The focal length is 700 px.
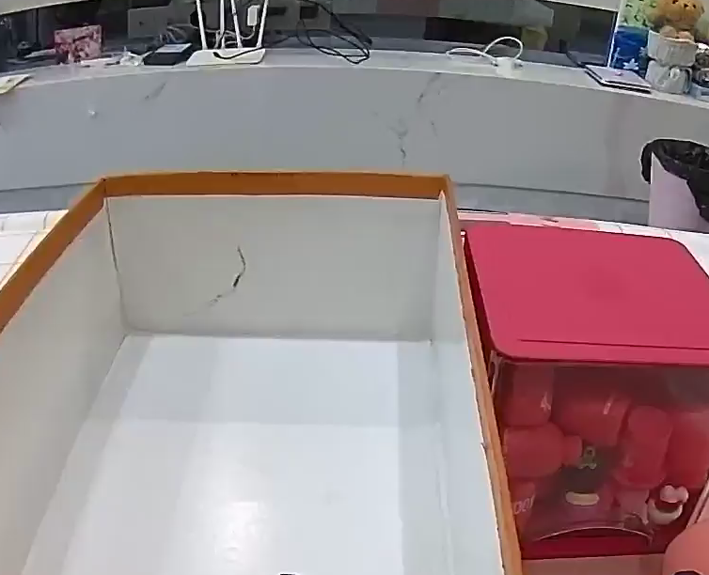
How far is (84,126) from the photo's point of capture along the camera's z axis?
69.15 inches

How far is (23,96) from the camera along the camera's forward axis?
5.626 feet

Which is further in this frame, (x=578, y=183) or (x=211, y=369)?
(x=578, y=183)

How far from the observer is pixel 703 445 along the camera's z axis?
0.887ft

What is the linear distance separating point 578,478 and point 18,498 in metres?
0.256

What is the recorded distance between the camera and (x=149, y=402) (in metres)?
0.391

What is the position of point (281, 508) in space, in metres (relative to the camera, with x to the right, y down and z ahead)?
(-0.037, 0.104, 0.324)

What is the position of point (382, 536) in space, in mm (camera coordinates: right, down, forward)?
(11, 114, 310)

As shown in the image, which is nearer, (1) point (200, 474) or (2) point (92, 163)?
(1) point (200, 474)

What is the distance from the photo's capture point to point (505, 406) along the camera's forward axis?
0.879 ft

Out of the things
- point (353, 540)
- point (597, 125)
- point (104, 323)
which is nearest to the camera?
point (353, 540)

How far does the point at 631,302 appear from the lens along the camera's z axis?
278mm

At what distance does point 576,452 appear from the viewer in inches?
10.82

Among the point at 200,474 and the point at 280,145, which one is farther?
the point at 280,145

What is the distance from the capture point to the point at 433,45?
73.11 inches

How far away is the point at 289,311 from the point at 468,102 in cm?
137.8

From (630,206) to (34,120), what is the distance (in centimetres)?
160.4

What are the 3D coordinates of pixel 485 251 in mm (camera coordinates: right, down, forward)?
(58, -17, 312)

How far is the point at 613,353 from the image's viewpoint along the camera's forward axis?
0.245 metres

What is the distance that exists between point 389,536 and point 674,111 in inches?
65.13

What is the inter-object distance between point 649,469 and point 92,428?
0.962 feet

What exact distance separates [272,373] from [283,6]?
1632 millimetres

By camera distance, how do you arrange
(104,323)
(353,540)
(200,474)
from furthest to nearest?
(104,323)
(200,474)
(353,540)
